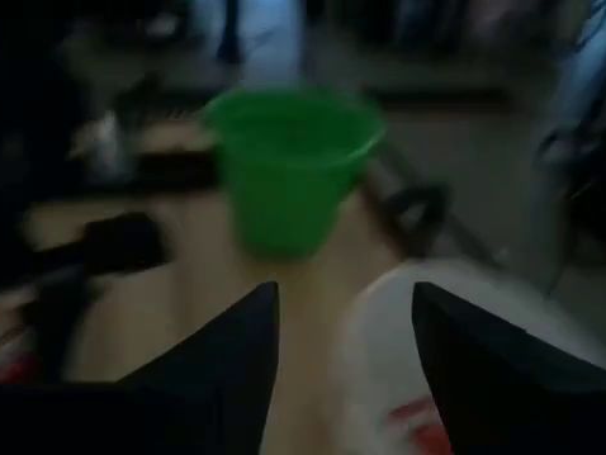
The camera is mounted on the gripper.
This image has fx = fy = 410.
[request] How distant is the green bucket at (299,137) from the gripper fingertips? In centimeters, please. Format: JSON
[reply] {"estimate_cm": 38}
